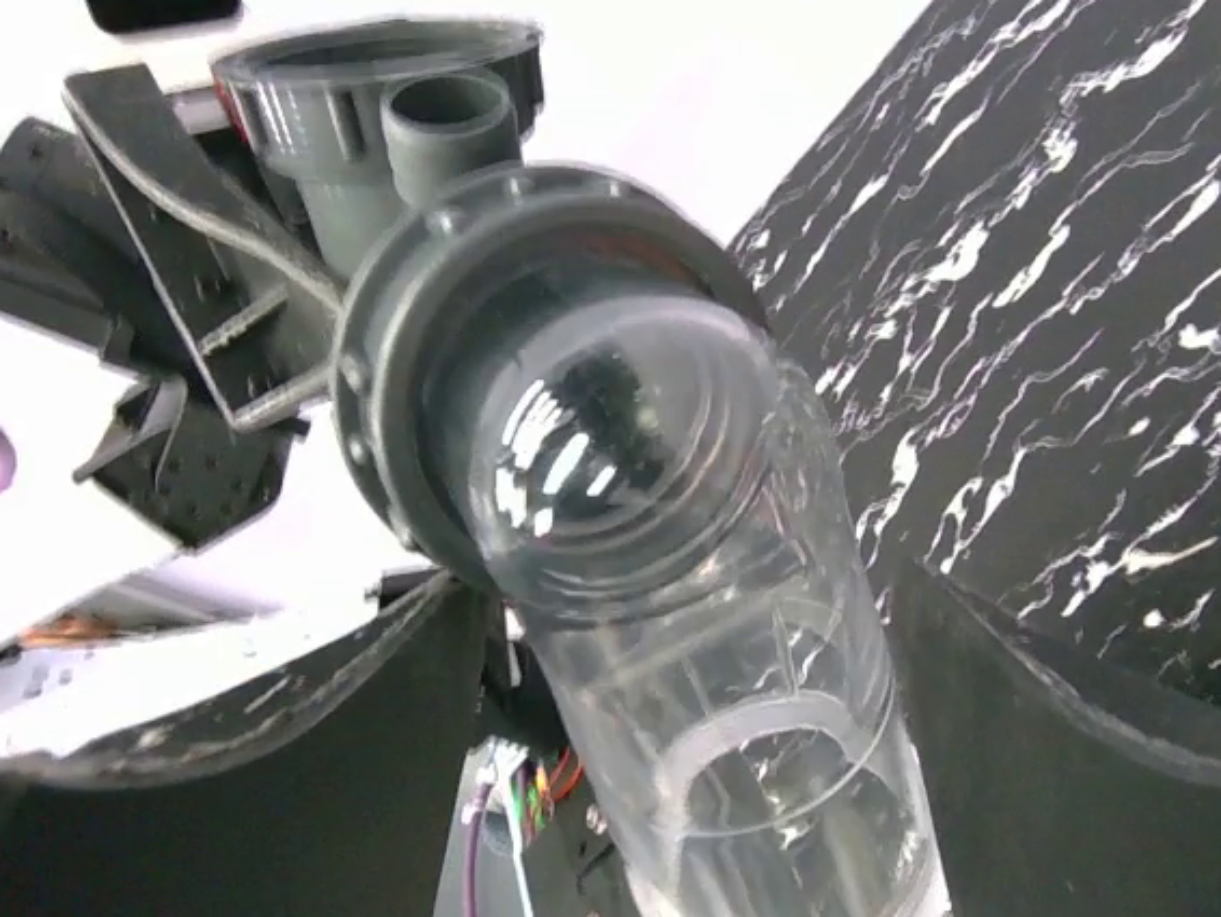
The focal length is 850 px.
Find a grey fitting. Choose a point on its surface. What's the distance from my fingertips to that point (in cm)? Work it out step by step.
Where the fingertips would meet: at (688, 572), depth ≈ 14.9 cm
Grey fitting: at (447, 124), depth ≈ 15.1 cm
Ahead = object depth − fingertip depth = 15.1 − 14.9 = 0.2 cm
Right of the fingertips ≈ -4.3 cm
Down from the fingertips ≈ -8.0 cm
Straight-line distance = √(ahead² + right² + down²) = √(0.2² + (-4.3)² + (-8.0)²) = 9.1 cm
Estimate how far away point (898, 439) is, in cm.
47.6
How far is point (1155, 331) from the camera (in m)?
0.393
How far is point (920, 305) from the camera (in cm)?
51.4
